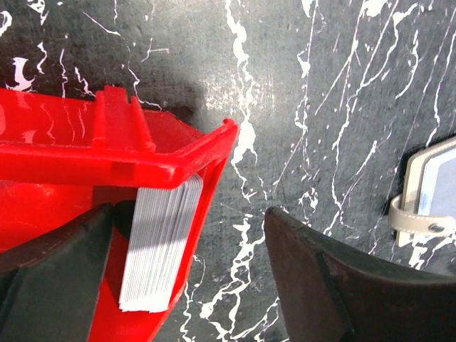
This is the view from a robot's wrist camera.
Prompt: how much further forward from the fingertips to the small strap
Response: The approach-axis offset between the TCP and the small strap is 0.036 metres.

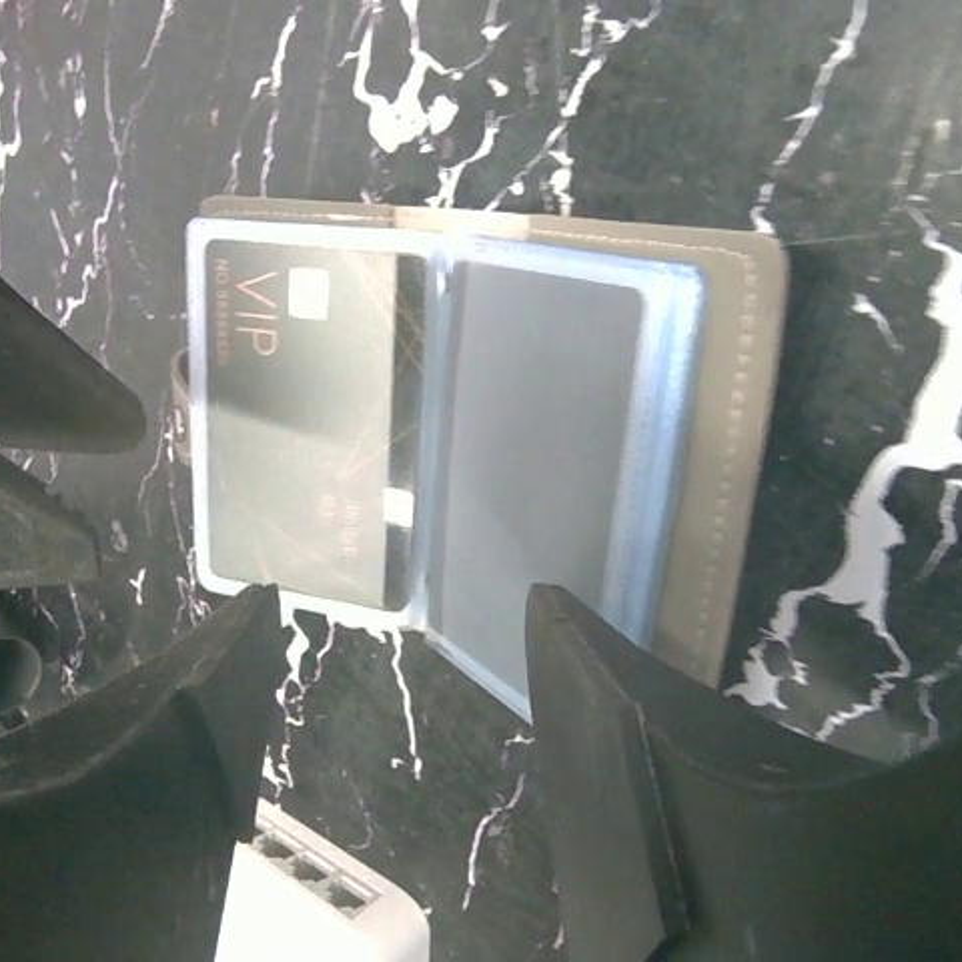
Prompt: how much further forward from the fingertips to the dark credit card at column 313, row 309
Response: The approach-axis offset between the TCP and the dark credit card is 0.077 metres.

